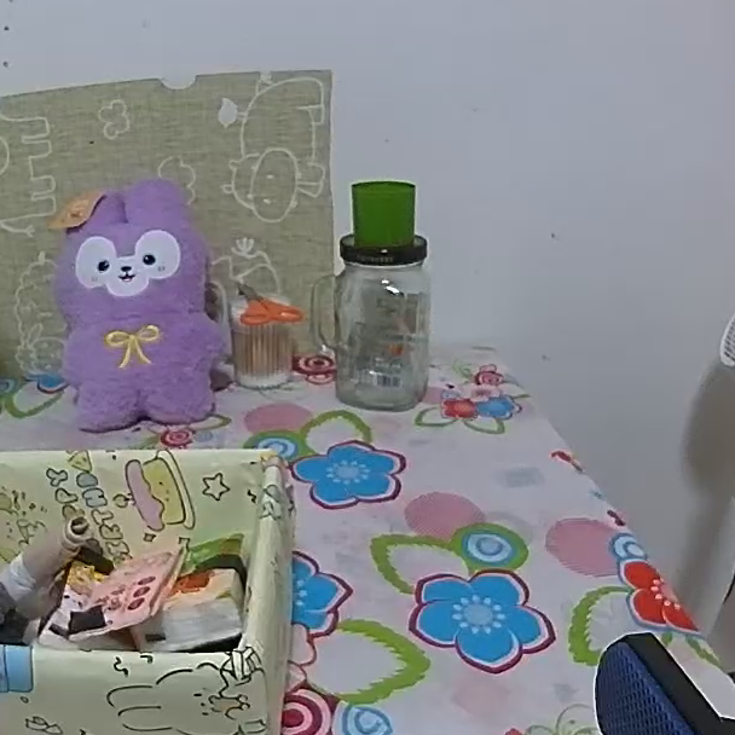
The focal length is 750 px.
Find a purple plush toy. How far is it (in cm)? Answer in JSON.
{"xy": [139, 349], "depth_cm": 59.5}
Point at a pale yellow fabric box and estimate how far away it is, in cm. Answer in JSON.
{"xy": [105, 727], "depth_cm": 25.9}
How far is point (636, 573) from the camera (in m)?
0.42
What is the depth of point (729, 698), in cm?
32.1
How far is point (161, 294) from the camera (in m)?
0.60
